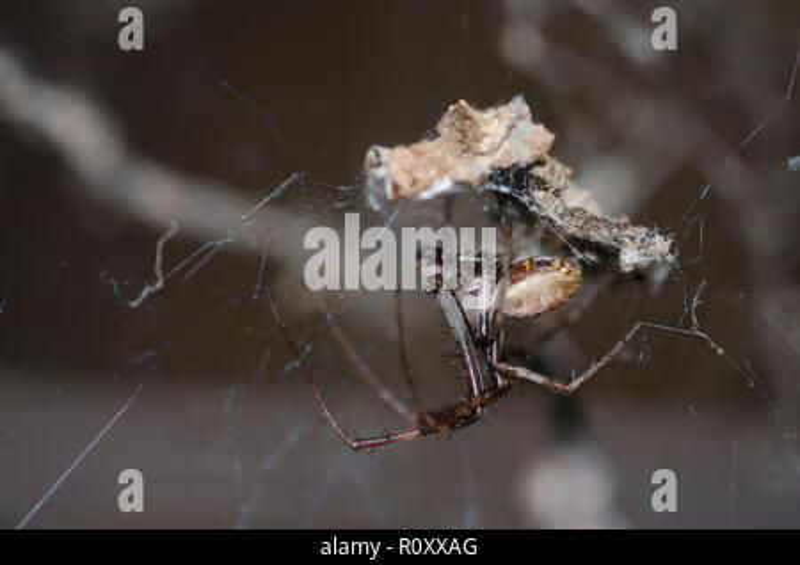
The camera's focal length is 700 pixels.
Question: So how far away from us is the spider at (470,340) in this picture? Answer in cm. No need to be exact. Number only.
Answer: 3

